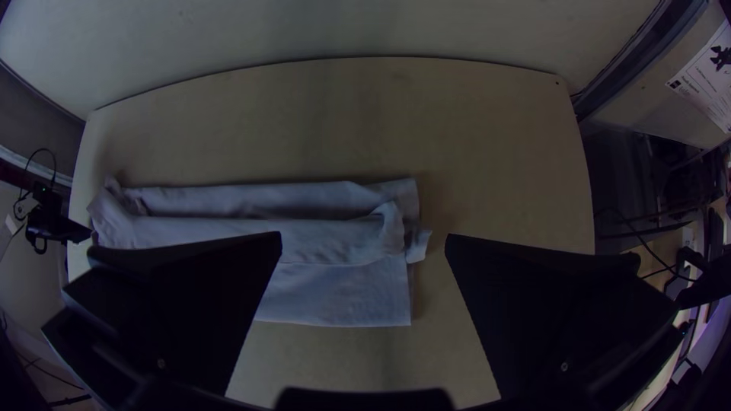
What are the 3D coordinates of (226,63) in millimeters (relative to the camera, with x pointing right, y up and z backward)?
(-250, 200, -398)

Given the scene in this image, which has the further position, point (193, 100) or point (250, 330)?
point (193, 100)

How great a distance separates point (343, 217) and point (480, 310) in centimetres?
24.3

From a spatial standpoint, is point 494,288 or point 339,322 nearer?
point 494,288

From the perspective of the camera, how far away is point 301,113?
0.36m

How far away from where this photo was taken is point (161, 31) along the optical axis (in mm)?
291

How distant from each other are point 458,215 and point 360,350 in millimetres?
210

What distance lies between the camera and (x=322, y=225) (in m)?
0.30

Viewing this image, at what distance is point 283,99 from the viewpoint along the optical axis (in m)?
0.37

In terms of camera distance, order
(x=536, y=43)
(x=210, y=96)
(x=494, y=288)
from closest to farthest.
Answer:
(x=494, y=288) → (x=536, y=43) → (x=210, y=96)

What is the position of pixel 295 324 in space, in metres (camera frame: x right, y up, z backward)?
(-0.086, -0.191, -0.283)

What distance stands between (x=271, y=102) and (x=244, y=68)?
0.10 metres

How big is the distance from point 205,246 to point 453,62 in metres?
0.41

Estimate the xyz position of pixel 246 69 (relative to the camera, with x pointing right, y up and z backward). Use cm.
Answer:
(-20.1, 17.7, -38.9)

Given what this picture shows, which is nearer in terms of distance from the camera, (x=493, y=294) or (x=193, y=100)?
(x=493, y=294)

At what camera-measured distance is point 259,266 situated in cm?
8.4

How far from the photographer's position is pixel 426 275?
0.29 metres

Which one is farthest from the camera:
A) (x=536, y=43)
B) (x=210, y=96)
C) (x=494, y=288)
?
(x=210, y=96)

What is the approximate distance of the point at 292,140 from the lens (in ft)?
1.14

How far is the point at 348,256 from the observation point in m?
0.29

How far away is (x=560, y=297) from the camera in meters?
0.04

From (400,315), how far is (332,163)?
20.9 centimetres

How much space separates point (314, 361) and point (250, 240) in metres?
0.29
